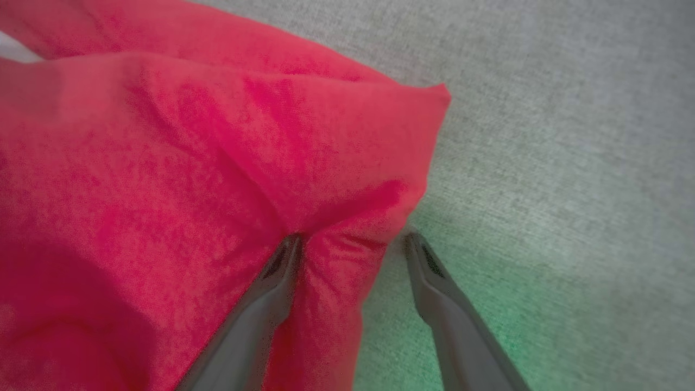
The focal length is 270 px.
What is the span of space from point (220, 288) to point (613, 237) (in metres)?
0.139

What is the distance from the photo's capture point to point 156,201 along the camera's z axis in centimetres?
10.3

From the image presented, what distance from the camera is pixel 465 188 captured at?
0.094m

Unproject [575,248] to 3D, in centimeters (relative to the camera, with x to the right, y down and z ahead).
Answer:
(7.8, 1.8, 8.9)

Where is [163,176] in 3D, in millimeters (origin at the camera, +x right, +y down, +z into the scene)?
(-71, -7, 103)

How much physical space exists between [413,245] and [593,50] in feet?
0.317

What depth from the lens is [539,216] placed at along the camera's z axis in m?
0.091

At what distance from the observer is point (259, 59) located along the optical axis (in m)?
0.100

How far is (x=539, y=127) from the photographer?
3.64 inches

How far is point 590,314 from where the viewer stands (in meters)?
0.088

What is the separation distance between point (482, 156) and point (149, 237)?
0.127 m

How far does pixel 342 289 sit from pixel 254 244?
3.7 cm

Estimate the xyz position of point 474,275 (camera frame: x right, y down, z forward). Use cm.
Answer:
(4.4, 2.8, 9.3)

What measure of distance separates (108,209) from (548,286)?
162 millimetres

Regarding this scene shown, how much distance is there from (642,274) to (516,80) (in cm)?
7.9

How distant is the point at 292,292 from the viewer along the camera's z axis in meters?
0.088

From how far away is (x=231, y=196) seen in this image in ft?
0.330

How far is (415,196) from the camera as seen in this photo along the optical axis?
0.091 m
